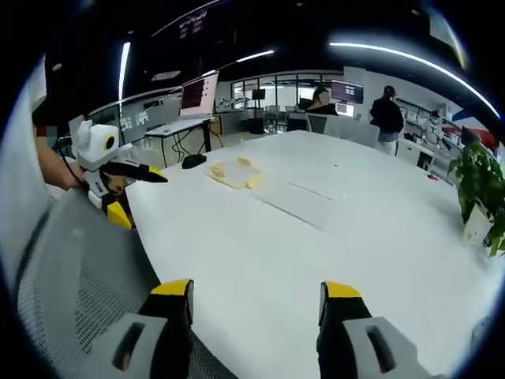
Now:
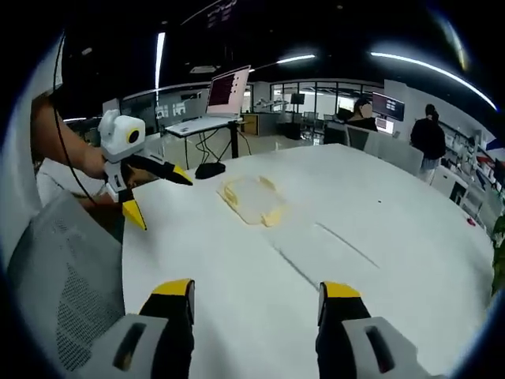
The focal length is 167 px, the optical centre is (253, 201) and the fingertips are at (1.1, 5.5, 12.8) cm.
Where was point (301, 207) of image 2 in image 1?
[273, 174]
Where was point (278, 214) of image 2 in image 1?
[257, 180]
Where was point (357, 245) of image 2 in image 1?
[324, 193]
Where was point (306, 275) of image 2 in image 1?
[287, 212]
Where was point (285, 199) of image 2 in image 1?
[260, 170]
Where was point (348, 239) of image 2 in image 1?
[317, 190]
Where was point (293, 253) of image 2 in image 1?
[274, 200]
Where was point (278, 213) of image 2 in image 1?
[256, 179]
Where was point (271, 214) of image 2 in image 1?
[251, 180]
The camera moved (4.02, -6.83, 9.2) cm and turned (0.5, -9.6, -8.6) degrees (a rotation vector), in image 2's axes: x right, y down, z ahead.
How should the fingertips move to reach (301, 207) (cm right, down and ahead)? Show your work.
In image 1: (273, 174)
Lens distortion: small
With the camera's turn undone = (273, 174) rotated by (-0.5, 9.6, 8.6) degrees = (306, 180)
Parallax in y = 180 - 207 = -27 px
Pixels from centre = 180 - 201 = -21 px
Depth = (focal length * move down - pixels from centre * move ahead) / parallax = (167 * (-6.83) - (-21) * 9.2) / (-27) = (-1140.61 - (-193.2)) / (-27) = -947.41 / (-27) = 35.1 cm
Right of the camera ~ 10.4 cm
Down from the camera ~ 1.2 cm
Offset = (right, down, depth) - fingertips = (10.4, 1.2, 35.1) - (1.1, 5.5, 12.8) = (9.3, -4.3, 22.3) cm
Would closing now pinch that exact spot? no
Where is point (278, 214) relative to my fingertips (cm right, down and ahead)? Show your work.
In image 1: (257, 180)
Lens distortion: small
With the camera's turn undone = (257, 180) rotated by (-0.5, 9.6, 8.6) degrees = (288, 184)
Parallax in y = 184 - 214 = -30 px
Pixels from centre = 184 - 201 = -17 px
Depth = (focal length * move down - pixels from centre * move ahead) / parallax = (167 * (-6.83) - (-17) * 9.2) / (-30) = (-1140.61 - (-156.4)) / (-30) = -984.21 / (-30) = 32.8 cm
Right of the camera ~ 5.1 cm
Down from the camera ~ 2.5 cm
Offset = (right, down, depth) - fingertips = (5.1, 2.5, 32.8) - (1.1, 5.5, 12.8) = (4.0, -3.0, 20.0) cm
Would closing now pinch that exact spot? no
